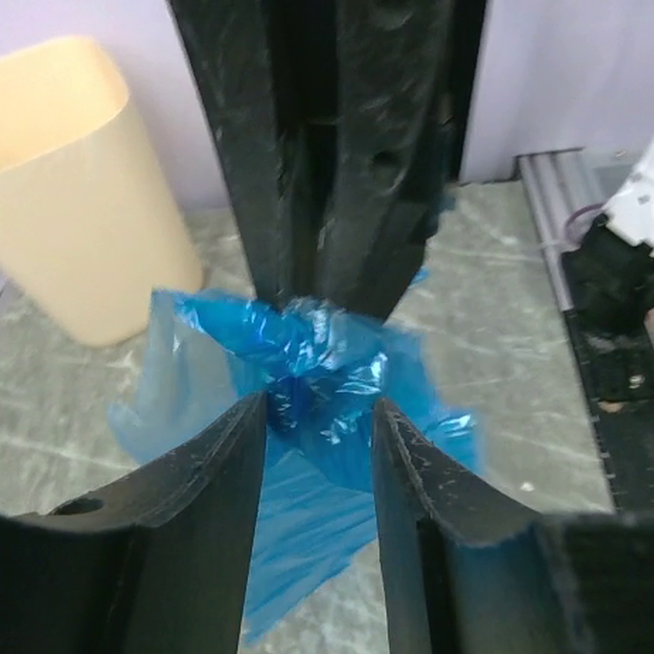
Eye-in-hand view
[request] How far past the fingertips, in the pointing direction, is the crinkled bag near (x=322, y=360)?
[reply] 6 mm
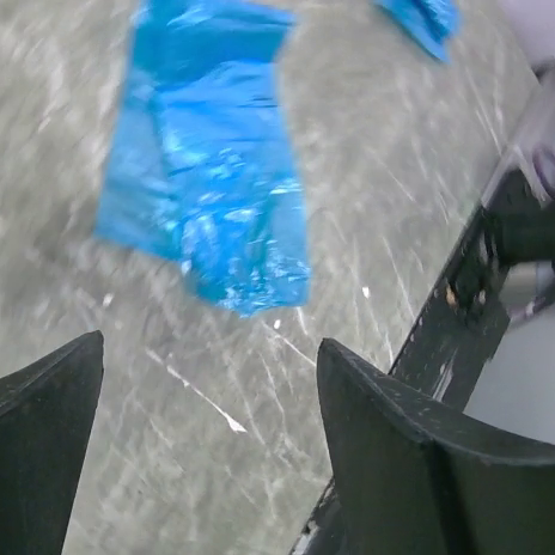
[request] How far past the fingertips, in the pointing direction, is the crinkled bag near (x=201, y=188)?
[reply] 203 mm
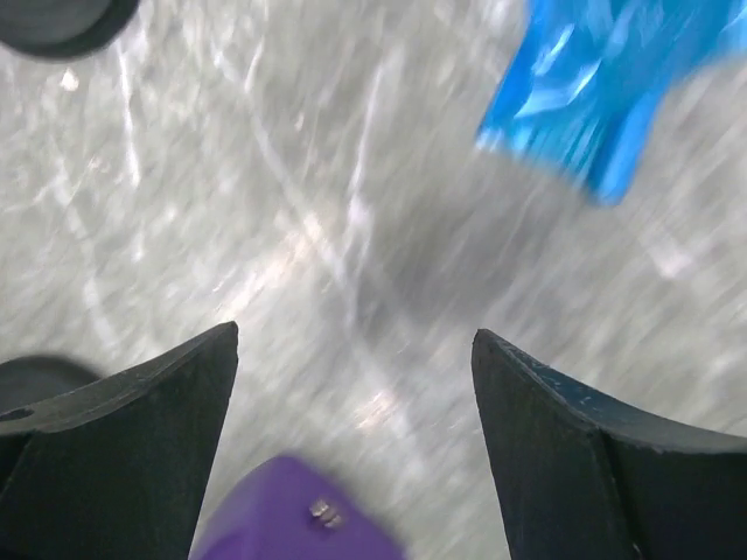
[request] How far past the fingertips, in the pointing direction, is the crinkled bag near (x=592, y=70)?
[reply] 167 mm
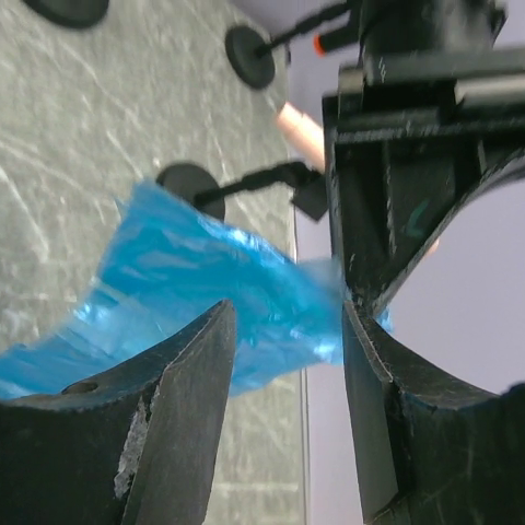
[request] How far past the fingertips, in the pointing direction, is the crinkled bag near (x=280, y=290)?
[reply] 20 mm
